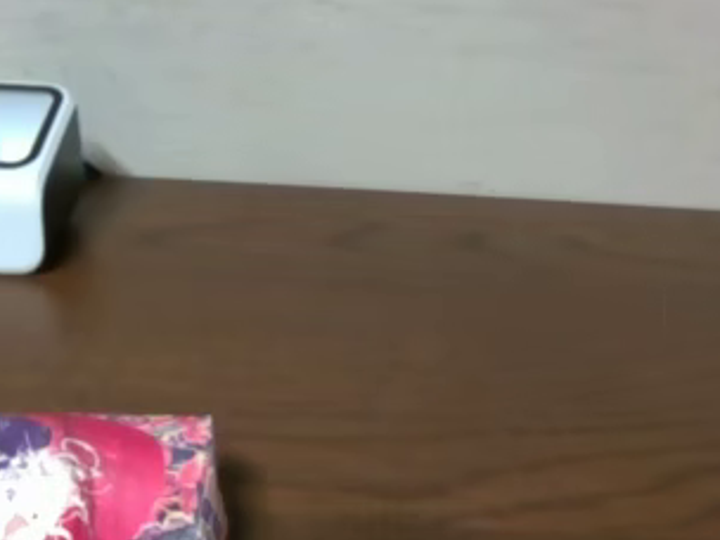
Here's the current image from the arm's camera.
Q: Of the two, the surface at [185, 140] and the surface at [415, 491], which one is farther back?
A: The surface at [185, 140]
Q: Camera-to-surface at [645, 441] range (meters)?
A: 0.373 metres
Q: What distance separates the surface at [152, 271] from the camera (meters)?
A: 0.480 metres
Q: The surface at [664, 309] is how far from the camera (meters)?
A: 0.483 metres
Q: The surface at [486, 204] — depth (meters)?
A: 0.600 metres
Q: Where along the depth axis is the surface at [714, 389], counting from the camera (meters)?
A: 0.414 metres
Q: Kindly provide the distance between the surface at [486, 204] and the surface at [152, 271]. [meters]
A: 0.262 metres
